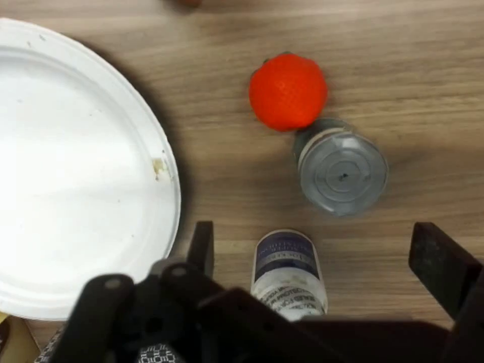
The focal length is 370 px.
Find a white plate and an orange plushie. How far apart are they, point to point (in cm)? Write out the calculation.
White plate: pixel (50, 182), depth ≈ 27.1 cm
Orange plushie: pixel (288, 87), depth ≈ 19.8 cm
Gap across the image ≈ 17.3 cm
Depth gap = 27.1 - 19.8 = 7.3 cm
Total distance = √(gap across the image² + depth gap²) = √(17.3² + 7.3²) = 18.8 cm
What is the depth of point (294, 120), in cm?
20.3
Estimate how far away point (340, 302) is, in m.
0.29
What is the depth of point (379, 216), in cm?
26.3
